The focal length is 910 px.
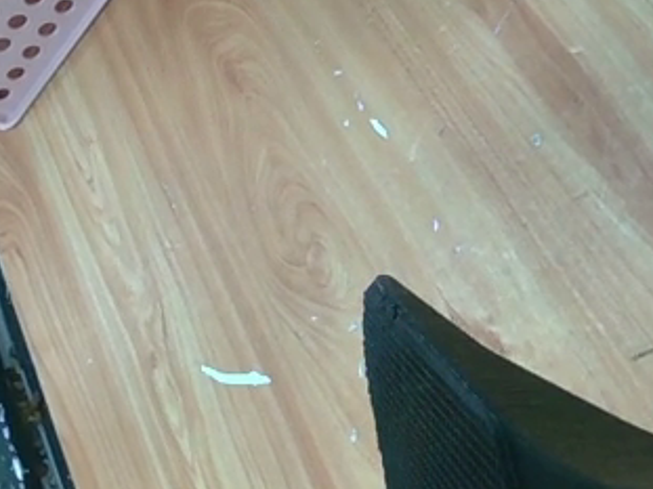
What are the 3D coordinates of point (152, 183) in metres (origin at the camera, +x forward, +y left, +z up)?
(0.365, 0.072, 0.025)

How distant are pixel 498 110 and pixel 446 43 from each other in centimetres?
2.9

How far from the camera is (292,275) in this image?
319mm

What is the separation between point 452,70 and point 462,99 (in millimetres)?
10

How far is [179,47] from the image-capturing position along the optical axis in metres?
0.36

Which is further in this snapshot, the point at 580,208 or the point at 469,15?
the point at 469,15

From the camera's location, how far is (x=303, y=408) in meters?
0.31

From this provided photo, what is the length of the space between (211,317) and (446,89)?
126mm

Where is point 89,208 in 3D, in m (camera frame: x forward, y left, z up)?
(0.391, 0.106, 0.016)

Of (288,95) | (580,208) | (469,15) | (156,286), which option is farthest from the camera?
(156,286)

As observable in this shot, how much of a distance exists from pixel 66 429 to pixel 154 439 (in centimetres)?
5.9

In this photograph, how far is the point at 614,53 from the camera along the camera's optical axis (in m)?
0.25

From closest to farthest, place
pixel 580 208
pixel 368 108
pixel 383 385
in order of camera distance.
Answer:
pixel 383 385 < pixel 580 208 < pixel 368 108

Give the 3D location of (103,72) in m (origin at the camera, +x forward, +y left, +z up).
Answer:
(0.387, 0.099, 0.076)

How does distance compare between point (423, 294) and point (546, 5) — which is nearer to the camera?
point (546, 5)

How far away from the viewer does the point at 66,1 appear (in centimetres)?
37.8

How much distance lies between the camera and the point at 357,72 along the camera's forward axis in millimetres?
304

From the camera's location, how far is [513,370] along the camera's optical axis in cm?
10.6

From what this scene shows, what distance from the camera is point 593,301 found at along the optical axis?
255mm

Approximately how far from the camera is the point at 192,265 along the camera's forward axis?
350mm

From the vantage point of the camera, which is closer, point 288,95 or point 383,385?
point 383,385

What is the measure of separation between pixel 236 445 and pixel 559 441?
0.854ft
